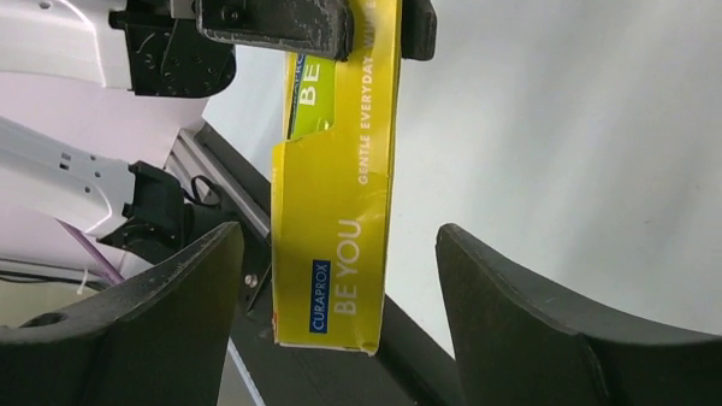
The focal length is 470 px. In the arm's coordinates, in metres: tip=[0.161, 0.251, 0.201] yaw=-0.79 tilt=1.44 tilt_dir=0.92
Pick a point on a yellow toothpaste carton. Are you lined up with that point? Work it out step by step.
Yellow toothpaste carton: pixel (332, 164)
Spot straight below the gripper: (338, 234)
Error right in the picture ≈ 0.018 m
Error up in the picture ≈ 0.011 m
Picture right, in the arm's axes = (cos(yaw), sin(yaw)) = (cos(-0.79), sin(-0.79)) = (0.704, -0.710)
Picture up, in the arm's axes = (-sin(yaw), cos(yaw)) = (0.710, 0.704)
Move = error right × picture right + error up × picture up = 0.018 × (0.704, -0.710) + 0.011 × (0.710, 0.704) = (0.020, -0.005) m
New position = tip + move = (0.161, 0.251) + (0.020, -0.005) = (0.181, 0.246) m
Length of the move = √(0.020² + (-0.005)²) = 0.021 m
Lined up (within 0.02 m)? 0.021 ≥ 0.02, so no
